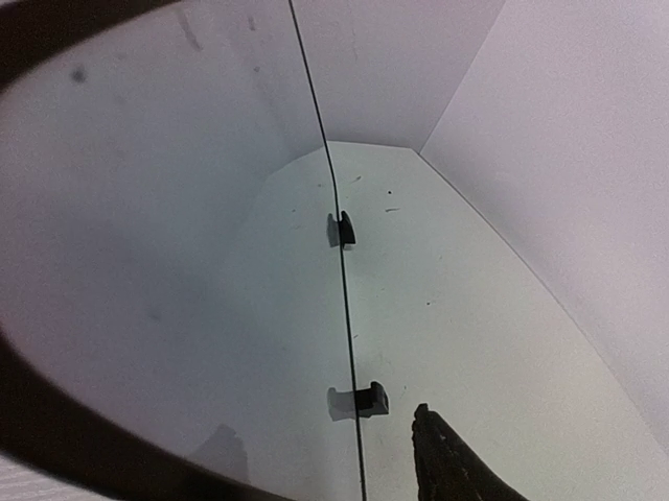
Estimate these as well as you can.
camera depth of the spot at (344, 84): 46.8 centimetres
farther from lens, the spot at (430, 437) or the spot at (290, 270): The spot at (290, 270)
d(the spot at (367, 73), the spot at (290, 270)): 33.7 centimetres
which farther the spot at (529, 255) vs the spot at (259, 271): The spot at (529, 255)
the spot at (290, 347) camera depth: 23.8 centimetres
distance camera to the spot at (367, 73): 47.1 centimetres
